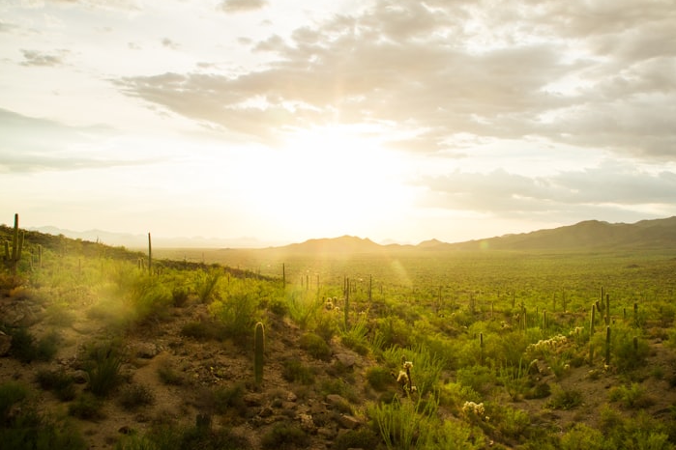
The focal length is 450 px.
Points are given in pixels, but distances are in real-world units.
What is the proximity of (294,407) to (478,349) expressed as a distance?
11966mm

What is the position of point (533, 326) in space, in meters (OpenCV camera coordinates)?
(11.82, 6.18, 26.07)

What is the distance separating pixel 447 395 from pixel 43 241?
25882mm

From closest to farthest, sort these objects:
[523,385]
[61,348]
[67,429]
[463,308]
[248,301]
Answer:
[67,429], [61,348], [248,301], [523,385], [463,308]

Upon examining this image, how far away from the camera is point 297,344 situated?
48.1 ft

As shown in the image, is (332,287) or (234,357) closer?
(234,357)

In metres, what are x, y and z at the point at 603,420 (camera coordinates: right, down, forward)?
(7.98, 5.88, 12.86)

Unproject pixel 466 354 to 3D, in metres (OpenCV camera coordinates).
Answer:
(5.94, 5.95, 20.19)

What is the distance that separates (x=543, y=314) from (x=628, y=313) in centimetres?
467

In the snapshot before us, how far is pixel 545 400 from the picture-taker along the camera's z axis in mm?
16279

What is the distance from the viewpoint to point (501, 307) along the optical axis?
3388 centimetres

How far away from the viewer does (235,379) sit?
466 inches

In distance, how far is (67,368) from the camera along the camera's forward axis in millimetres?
10330

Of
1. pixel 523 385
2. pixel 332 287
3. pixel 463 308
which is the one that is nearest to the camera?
pixel 523 385

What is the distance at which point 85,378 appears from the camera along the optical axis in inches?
401

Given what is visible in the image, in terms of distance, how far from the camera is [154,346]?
40.0 ft

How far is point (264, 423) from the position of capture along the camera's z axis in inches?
417

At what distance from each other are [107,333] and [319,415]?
558 centimetres

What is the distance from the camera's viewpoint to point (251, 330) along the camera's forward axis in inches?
543

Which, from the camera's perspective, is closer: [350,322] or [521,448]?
[521,448]

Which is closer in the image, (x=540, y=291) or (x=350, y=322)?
(x=350, y=322)

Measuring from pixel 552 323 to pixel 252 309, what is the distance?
66.1 ft

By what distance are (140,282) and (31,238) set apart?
771 inches
